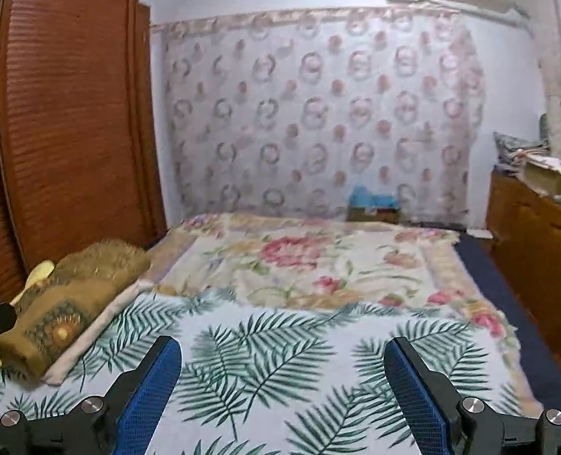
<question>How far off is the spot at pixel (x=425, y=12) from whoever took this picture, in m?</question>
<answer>The spot at pixel (x=425, y=12) sits about 1.576 metres away.</answer>
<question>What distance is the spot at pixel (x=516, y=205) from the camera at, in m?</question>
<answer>Its depth is about 1.507 metres.</answer>
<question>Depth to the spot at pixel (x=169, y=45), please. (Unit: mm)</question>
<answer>The camera is 1982 millimetres from the spot at pixel (x=169, y=45).</answer>
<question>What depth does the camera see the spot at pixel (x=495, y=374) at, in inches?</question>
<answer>Its depth is about 10.3 inches.</answer>
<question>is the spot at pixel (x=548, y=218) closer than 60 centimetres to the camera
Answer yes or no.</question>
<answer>No.</answer>
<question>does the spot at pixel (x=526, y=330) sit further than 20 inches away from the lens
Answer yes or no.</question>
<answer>Yes.</answer>
